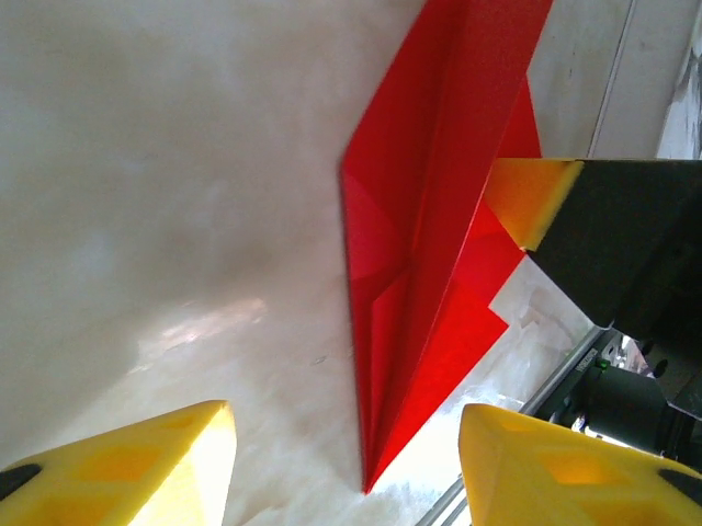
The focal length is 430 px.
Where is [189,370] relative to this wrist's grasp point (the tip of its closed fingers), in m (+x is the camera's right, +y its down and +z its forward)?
(-0.043, -0.006, 0.024)

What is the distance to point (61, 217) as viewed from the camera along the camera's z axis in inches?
3.53

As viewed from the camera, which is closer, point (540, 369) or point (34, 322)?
point (34, 322)

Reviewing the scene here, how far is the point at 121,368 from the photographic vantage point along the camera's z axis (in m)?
0.104

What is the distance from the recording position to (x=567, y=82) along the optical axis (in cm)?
25.5

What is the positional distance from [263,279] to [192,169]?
0.038m

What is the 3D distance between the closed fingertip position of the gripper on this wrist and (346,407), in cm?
7.6

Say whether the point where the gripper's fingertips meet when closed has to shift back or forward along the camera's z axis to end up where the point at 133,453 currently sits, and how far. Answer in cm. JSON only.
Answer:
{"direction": "back", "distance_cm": 2.2}

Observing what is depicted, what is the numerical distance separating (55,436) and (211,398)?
0.038 meters

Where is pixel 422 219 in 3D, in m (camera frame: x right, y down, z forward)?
(0.029, -0.018, 0.161)

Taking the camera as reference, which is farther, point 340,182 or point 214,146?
point 340,182

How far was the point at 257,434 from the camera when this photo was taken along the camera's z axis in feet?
0.453

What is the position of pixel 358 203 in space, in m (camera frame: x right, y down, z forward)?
(0.005, -0.022, 0.147)

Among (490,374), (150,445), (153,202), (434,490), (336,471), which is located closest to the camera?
(150,445)

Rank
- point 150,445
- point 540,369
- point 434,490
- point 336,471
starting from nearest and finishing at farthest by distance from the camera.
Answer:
point 150,445
point 336,471
point 434,490
point 540,369

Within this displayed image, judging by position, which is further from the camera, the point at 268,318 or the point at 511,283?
the point at 511,283

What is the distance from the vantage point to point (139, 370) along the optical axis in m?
0.108

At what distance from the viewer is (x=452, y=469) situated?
245 millimetres

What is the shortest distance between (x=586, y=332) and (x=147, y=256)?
39.4 cm

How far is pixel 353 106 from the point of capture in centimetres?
14.1

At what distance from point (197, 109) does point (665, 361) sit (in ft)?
0.514

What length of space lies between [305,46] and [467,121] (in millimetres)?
57

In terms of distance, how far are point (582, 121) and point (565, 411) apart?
22.8 centimetres

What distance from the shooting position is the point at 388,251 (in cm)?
15.8

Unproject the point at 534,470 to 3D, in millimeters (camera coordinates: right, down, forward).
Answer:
(29, 31, 65)

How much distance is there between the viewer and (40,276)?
0.292 feet

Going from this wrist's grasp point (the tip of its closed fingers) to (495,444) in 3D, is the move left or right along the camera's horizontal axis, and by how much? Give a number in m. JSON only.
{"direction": "right", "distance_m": 0.025}
